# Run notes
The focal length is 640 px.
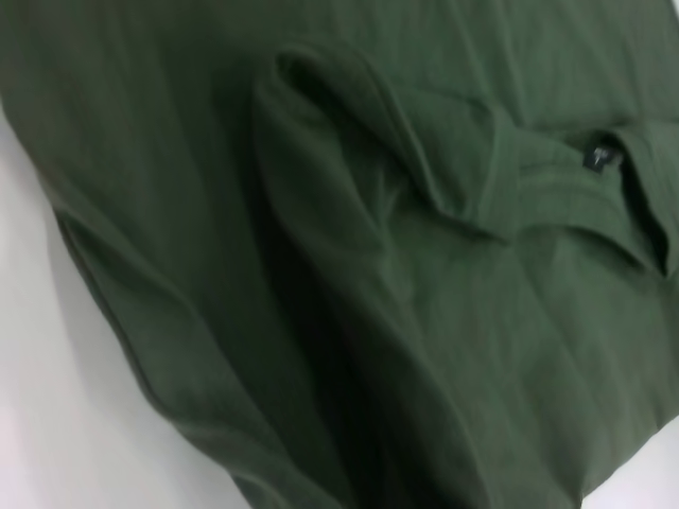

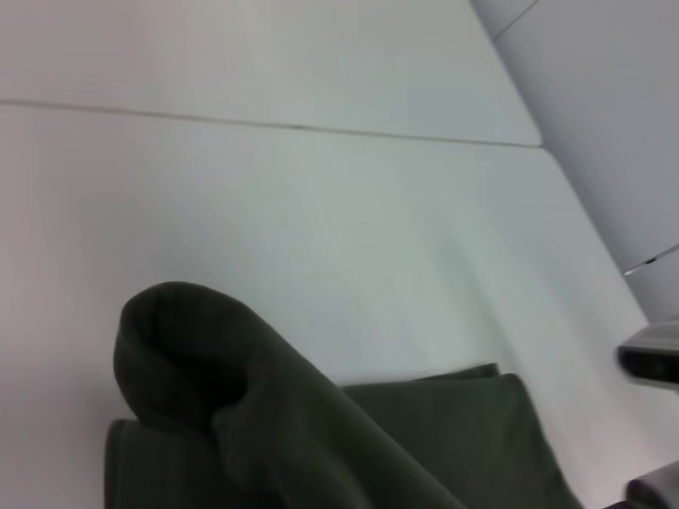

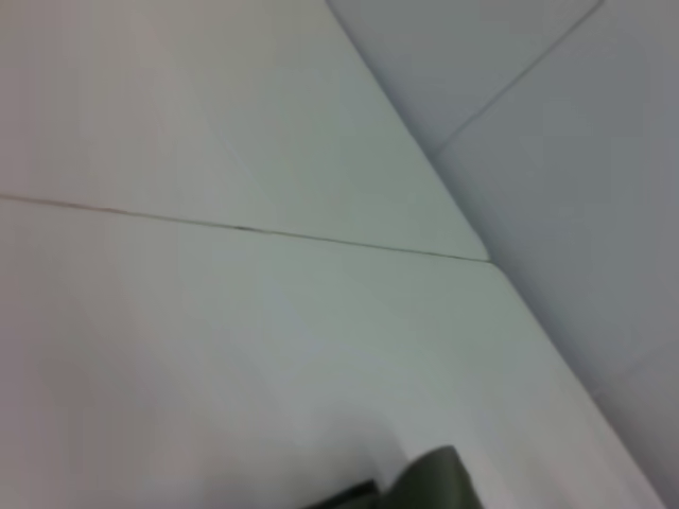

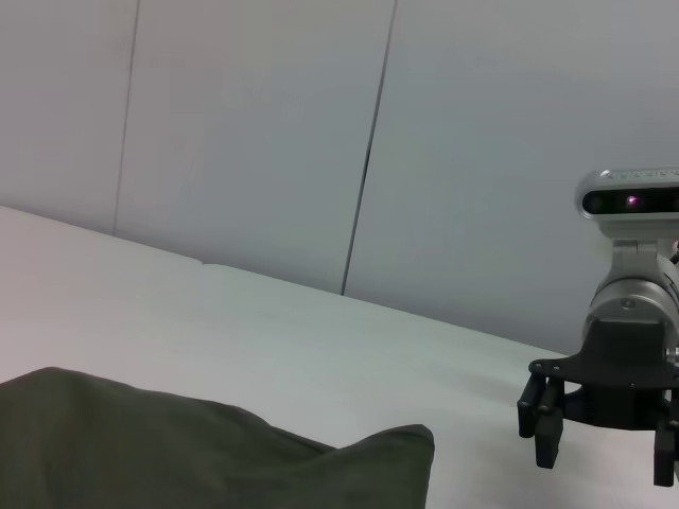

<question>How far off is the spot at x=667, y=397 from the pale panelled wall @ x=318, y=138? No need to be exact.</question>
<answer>That's roughly 595 millimeters.</answer>
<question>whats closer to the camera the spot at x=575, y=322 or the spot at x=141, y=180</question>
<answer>Closer: the spot at x=575, y=322</answer>
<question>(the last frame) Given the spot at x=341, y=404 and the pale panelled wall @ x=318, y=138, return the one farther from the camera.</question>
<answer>That would be the pale panelled wall @ x=318, y=138.</answer>
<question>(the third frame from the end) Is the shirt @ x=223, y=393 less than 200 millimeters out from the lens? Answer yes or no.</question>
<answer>no</answer>
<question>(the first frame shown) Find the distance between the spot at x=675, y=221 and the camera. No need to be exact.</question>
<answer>Its depth is about 390 millimeters.</answer>
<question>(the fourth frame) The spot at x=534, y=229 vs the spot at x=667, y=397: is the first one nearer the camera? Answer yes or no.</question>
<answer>no</answer>
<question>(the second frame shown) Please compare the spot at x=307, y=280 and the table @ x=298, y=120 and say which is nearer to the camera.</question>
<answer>Should be the spot at x=307, y=280.</answer>
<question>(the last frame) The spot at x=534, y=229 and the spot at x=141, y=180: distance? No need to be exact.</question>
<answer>About 571 millimeters, straight-line.</answer>
